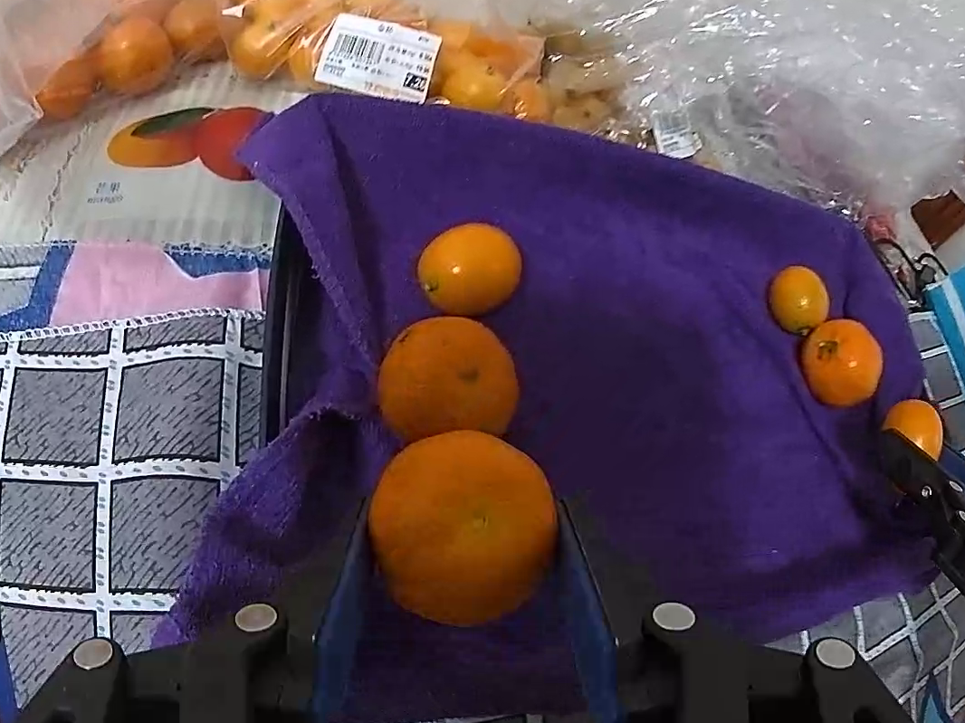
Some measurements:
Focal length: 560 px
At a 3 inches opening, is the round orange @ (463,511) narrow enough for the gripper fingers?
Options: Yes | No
Yes
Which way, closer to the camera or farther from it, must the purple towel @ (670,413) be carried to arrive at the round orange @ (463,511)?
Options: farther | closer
closer
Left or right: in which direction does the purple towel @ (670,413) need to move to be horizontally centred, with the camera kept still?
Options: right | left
left
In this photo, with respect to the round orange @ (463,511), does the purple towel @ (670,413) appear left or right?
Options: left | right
right
